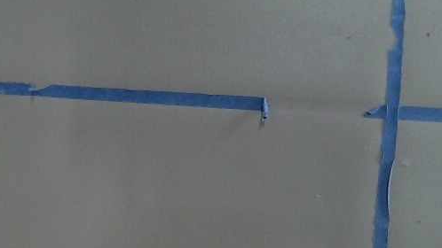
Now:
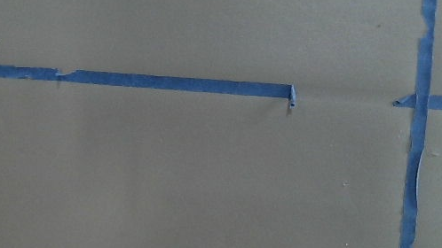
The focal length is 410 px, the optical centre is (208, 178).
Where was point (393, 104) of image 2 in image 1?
[364, 115]
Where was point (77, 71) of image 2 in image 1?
[51, 86]
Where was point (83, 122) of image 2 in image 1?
[58, 137]
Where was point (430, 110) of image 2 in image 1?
[400, 121]
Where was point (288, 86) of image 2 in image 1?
[261, 98]
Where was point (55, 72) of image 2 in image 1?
[28, 87]
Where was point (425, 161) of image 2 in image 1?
[396, 171]
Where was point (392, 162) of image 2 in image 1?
[364, 173]
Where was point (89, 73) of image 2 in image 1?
[62, 87]
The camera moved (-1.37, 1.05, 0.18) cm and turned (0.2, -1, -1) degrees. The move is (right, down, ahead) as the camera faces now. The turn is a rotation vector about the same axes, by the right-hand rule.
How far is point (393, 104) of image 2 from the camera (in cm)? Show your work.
In image 1: (364, 115)
Lens distortion: small
Without the rotation = (364, 115) rotated by (-0.2, 1, 1) degrees = (373, 119)
Parallax in x = 373 - 393 = -20 px
Pixels from centre = 373 - 208 = 165 px
Depth = (focal length * move right - pixels from centre * move ahead) / parallax = (410 * (-1.37) - 165 * 0.18) / (-20) = (-561.7 - 29.7) / (-20) = -591.4 / (-20) = 29.6 cm
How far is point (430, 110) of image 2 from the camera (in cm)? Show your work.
In image 1: (400, 121)
Lens distortion: small
Without the rotation = (400, 121) rotated by (-0.2, 1, 1) degrees = (410, 125)
Parallax in x = 410 - 430 = -20 px
Pixels from centre = 410 - 208 = 202 px
Depth = (focal length * move right - pixels from centre * move ahead) / parallax = (410 * (-1.37) - 202 * 0.18) / (-20) = (-561.7 - 36.36) / (-20) = -598.06 / (-20) = 29.9 cm
